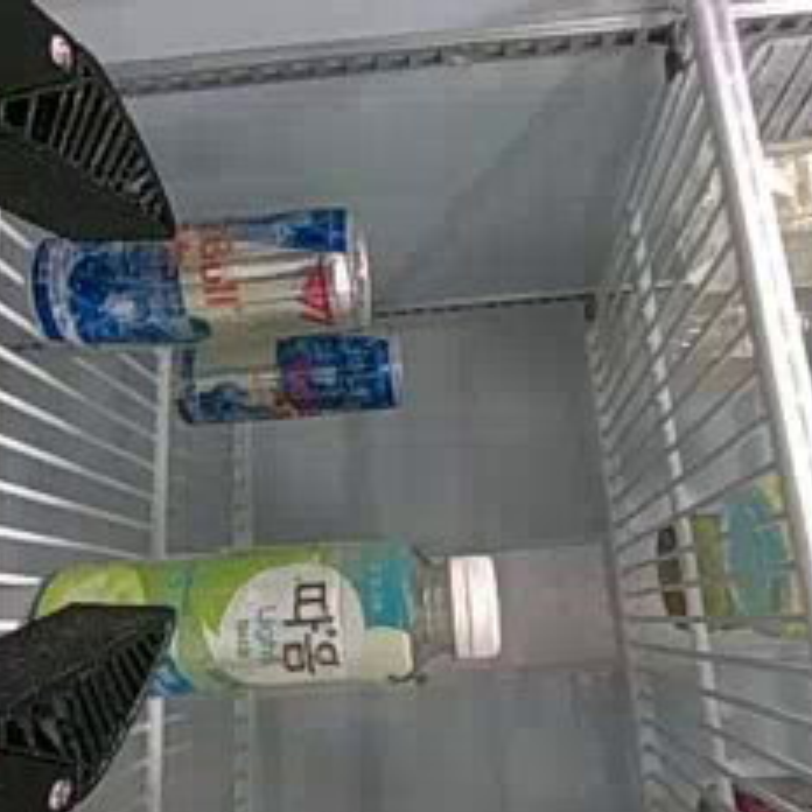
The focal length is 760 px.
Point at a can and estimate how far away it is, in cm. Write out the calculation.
Position in the image: (302, 376)
Edges: (181, 386), (401, 369)
Size in pixels = sqrt((401 - 181)**2 + (386 - 369)**2) = 221 px
True size ~ 12.9 cm
Depth = focal length * true size / size in pixels = 760 * 12.9 / 221 = 44.4 cm
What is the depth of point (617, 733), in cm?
54.3
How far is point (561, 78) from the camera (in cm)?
35.3
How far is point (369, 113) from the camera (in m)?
0.367
